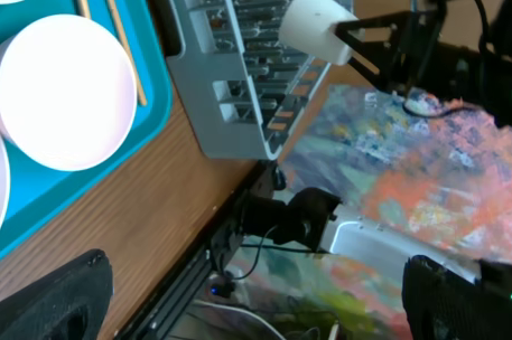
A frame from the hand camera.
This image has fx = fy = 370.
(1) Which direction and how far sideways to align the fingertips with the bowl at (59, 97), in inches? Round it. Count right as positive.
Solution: -7
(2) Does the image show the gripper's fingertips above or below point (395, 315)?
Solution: above
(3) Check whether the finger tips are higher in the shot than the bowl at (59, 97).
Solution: no
